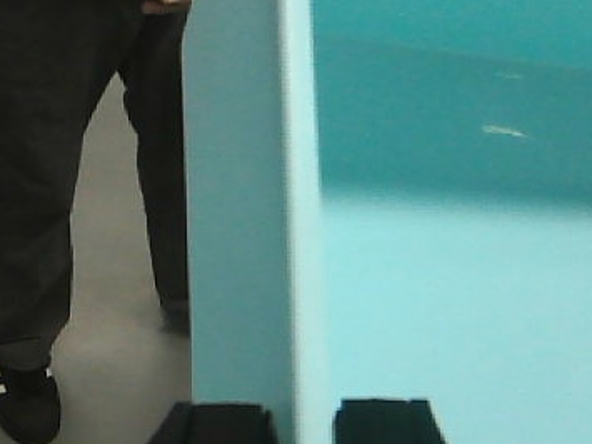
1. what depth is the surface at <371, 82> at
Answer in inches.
approx. 10.1 in
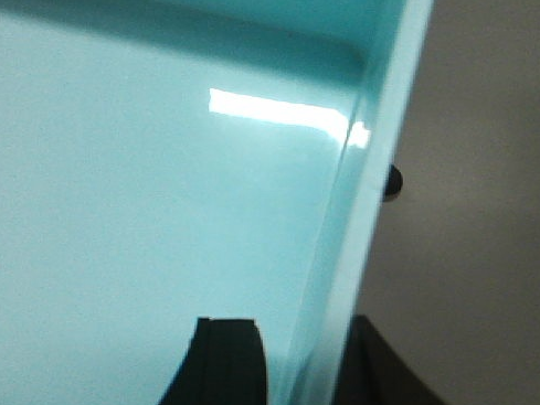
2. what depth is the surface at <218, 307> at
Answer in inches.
approx. 7.5 in
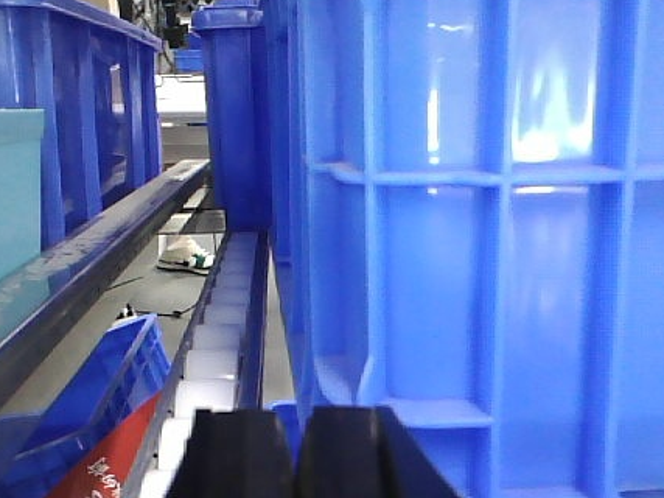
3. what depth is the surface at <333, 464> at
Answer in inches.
approx. 3.7 in
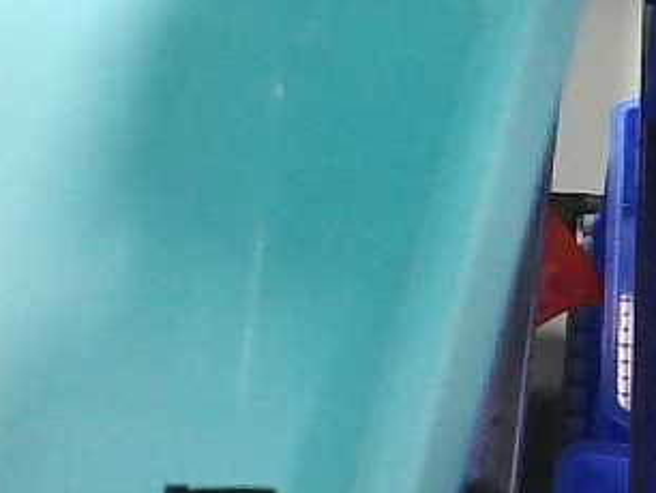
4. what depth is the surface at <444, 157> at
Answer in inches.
approx. 8.7 in
